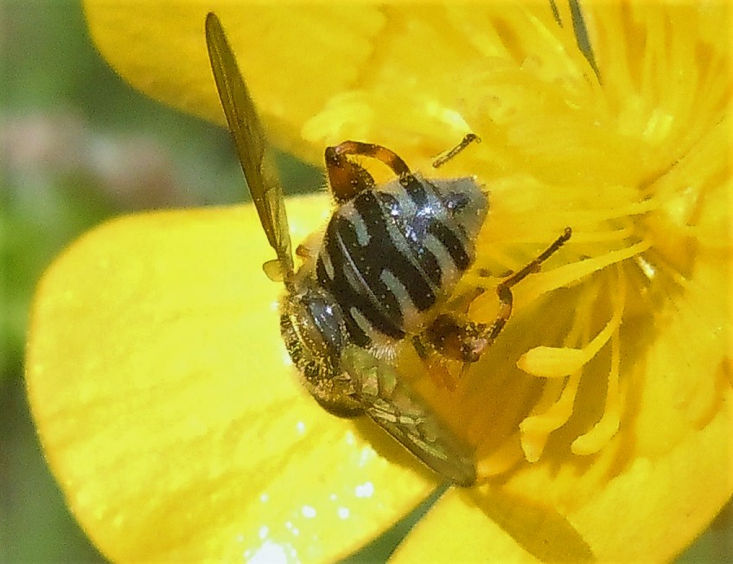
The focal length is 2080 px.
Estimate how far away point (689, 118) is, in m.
0.050
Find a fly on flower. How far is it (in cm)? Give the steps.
Position in the image: (372, 276)
Endpoints: (216, 16), (475, 480)
Apparent size = sqrt((475 - 216)^2 + (480 - 16)^2) = 531 px
Actual size ≈ 1.1 cm
Distance = focal length * actual size / apparent size = 2080 * 1.1 / 531 = 4.3 cm
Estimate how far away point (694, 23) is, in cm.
4.9
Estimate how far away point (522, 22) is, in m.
0.052
